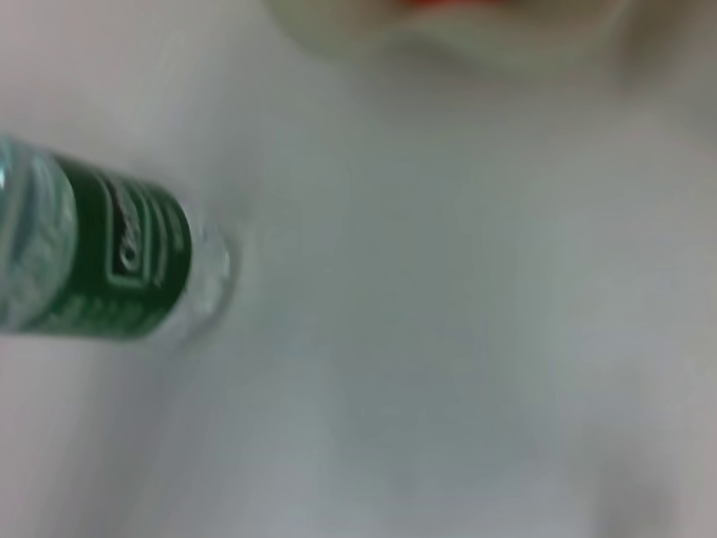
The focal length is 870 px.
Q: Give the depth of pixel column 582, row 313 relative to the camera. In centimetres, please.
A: Pixel column 582, row 313 sits about 26.6 centimetres away.
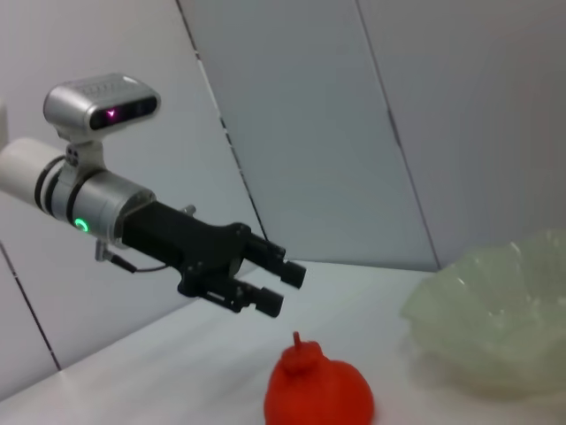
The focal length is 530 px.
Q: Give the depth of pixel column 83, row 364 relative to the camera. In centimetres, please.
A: Pixel column 83, row 364 sits about 79.7 centimetres away.
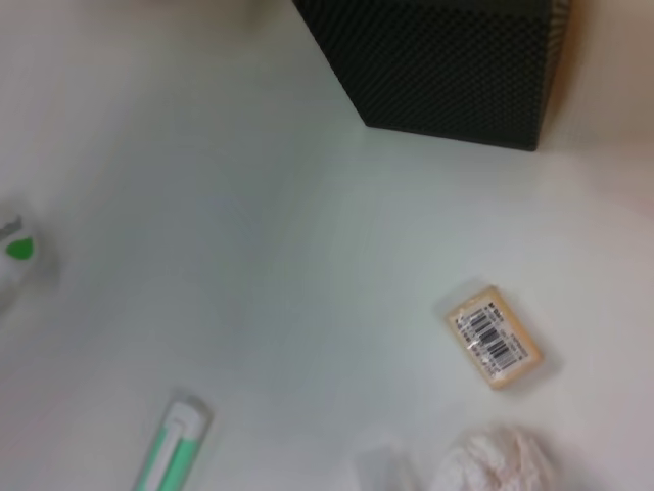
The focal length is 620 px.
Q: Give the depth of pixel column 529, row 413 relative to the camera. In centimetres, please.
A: Pixel column 529, row 413 sits about 22.7 centimetres away.
